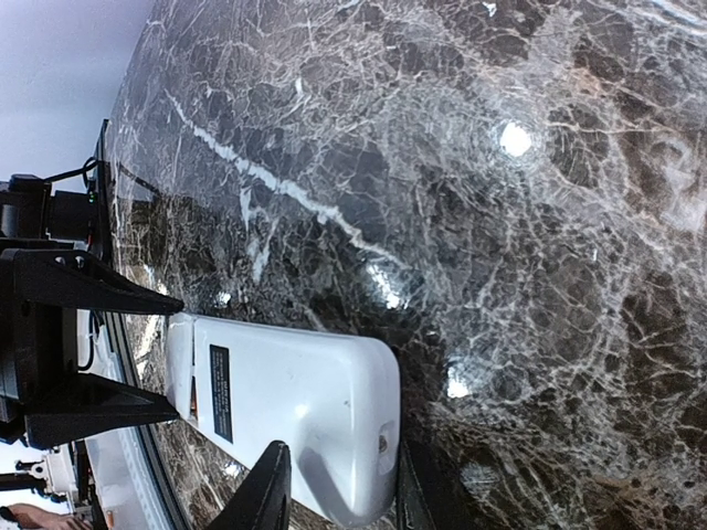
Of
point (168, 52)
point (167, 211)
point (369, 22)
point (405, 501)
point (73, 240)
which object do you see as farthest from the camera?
point (73, 240)

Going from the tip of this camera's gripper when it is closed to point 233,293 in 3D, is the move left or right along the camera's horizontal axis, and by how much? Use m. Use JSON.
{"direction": "left", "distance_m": 0.049}

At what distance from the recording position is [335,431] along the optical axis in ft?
0.29

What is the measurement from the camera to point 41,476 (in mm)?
644

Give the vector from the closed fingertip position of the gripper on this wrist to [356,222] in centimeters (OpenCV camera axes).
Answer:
(0.4, -6.5, 2.2)

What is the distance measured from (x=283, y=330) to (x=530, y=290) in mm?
71

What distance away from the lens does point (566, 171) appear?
0.07 m

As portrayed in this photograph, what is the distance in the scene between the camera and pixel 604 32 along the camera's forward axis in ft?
0.21

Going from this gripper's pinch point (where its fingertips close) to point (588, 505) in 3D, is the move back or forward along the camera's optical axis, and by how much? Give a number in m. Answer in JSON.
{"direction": "back", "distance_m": 0.032}

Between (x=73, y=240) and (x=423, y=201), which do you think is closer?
(x=423, y=201)

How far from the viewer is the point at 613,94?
0.06m

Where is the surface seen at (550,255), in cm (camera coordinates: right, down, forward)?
(4.6, -0.2, 7.5)

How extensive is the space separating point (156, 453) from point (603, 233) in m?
0.31

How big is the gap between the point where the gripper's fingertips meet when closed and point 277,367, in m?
0.03

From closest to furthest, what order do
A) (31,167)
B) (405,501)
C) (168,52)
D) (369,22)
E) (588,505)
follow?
1. (588,505)
2. (405,501)
3. (369,22)
4. (168,52)
5. (31,167)

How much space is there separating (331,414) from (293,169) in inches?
3.53

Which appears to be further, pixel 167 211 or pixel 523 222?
pixel 167 211

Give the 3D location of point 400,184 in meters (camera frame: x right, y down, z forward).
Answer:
(0.016, -0.023, 0.104)

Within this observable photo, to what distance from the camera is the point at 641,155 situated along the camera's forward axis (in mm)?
60

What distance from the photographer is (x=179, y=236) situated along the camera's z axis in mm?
214

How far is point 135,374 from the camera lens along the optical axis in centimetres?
28.2

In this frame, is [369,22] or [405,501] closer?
[405,501]

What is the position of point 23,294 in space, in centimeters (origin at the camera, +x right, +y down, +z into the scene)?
(-13.6, 1.2, 12.1)

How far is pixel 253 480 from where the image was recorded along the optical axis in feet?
0.23

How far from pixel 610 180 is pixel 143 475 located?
373 mm

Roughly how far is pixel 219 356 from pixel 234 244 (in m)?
0.05

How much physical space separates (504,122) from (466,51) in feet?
0.08
